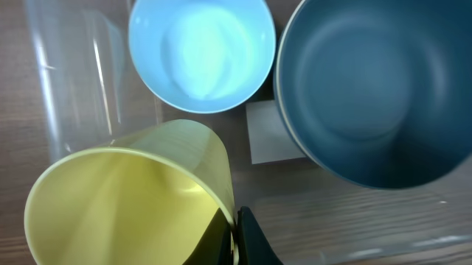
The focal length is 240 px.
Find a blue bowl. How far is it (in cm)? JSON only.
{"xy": [202, 40], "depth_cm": 23.7}
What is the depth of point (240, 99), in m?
0.208
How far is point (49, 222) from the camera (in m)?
0.096
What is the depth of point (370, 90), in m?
0.259
